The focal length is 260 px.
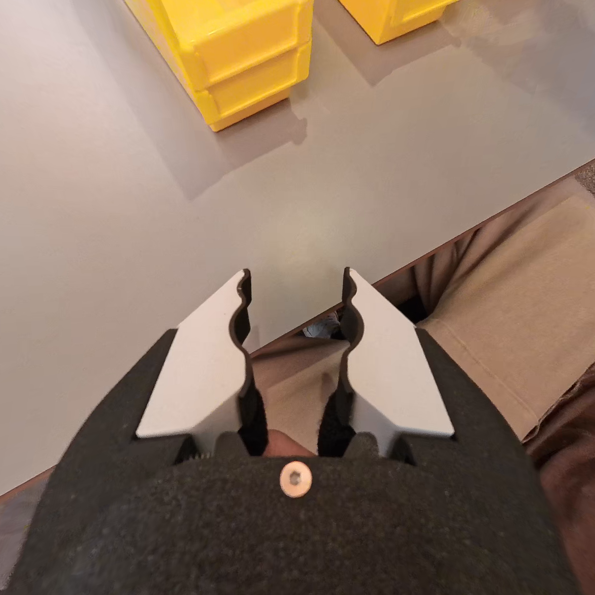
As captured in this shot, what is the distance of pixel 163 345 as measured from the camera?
86 millimetres

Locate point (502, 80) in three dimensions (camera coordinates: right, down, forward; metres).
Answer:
(0.202, -0.213, 0.254)

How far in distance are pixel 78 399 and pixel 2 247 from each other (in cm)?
14.0

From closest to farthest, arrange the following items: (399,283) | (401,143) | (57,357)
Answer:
(57,357)
(401,143)
(399,283)

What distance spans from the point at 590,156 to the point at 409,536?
35.4 cm

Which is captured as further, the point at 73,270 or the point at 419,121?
the point at 419,121

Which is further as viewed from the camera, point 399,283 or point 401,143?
point 399,283

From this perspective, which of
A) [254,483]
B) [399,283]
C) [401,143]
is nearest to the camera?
[254,483]

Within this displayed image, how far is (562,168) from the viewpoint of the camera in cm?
22.9

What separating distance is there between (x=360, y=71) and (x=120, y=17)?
253mm

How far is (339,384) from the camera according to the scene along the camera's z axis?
0.281 ft

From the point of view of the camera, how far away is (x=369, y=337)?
3.52 inches

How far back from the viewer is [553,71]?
0.843 ft

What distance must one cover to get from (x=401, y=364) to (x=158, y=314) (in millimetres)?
181

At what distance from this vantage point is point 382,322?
96 millimetres

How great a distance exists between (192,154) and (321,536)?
0.883 feet

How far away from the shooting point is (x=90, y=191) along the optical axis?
22.2cm

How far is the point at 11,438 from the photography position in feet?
0.57

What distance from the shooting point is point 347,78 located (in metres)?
0.25

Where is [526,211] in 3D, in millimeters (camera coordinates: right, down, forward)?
(240, -90, 269)

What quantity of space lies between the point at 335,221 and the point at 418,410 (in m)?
0.18

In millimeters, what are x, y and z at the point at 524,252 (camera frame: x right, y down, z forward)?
(228, -45, 256)

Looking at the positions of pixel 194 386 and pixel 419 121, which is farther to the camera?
pixel 419 121
